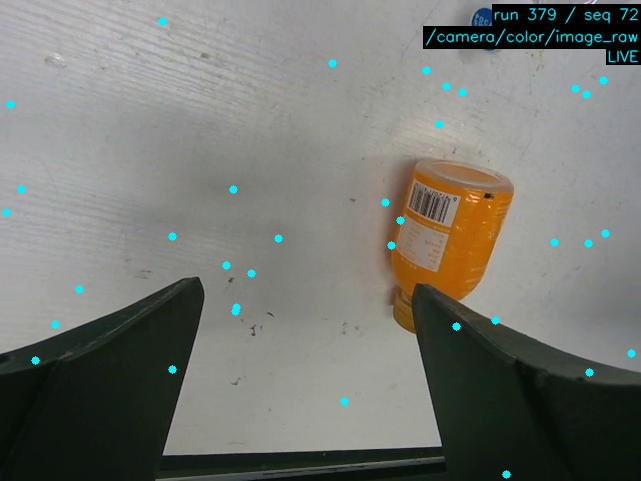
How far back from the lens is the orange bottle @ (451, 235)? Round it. 23 cm
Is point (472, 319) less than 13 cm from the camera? Yes
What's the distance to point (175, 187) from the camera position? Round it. 23 cm
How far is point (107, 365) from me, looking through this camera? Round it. 8 cm
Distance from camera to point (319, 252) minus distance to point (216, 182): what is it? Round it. 4 cm
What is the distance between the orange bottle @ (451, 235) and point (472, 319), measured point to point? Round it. 14 cm
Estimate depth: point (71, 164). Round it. 21 cm
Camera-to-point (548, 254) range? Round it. 35 cm
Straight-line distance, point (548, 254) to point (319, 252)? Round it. 22 cm
